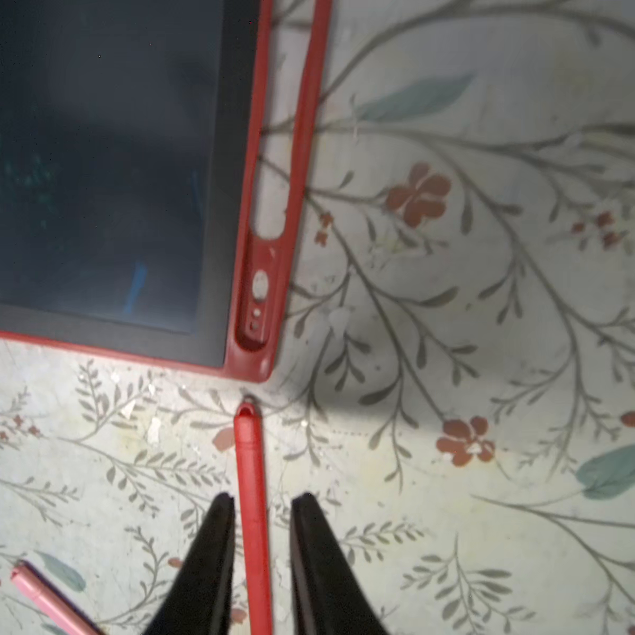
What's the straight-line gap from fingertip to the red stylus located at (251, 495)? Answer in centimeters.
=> 3.4
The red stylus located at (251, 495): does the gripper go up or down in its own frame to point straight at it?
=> down
